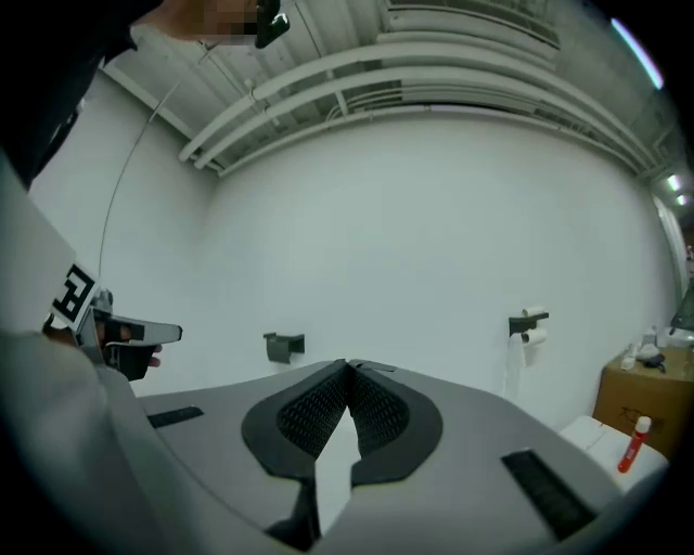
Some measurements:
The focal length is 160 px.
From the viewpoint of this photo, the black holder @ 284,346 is 66.1 cm away.
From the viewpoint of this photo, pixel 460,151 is 73.9 cm away.
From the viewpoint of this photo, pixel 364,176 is 86.0 cm away.
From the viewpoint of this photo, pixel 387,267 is 72.8 cm away.
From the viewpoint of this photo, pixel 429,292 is 66.0 cm away.
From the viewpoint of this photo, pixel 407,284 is 69.2 cm away.
